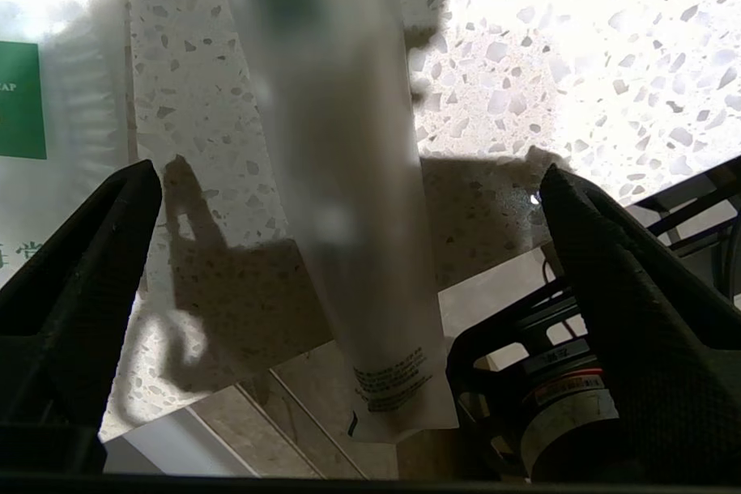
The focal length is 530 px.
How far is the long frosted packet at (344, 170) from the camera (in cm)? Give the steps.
Real size ≈ 3.8 cm
Opposite edges: (275, 180), (420, 161)
Size in the image = √((420 - 275)² + (180 - 161)²) = 146 px
Distance from the camera = focal length × real size / size in the image = 530 × 3.8 / 146 = 13.8 cm
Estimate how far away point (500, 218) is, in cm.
14.6
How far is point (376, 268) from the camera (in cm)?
14.2
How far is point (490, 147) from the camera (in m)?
0.14
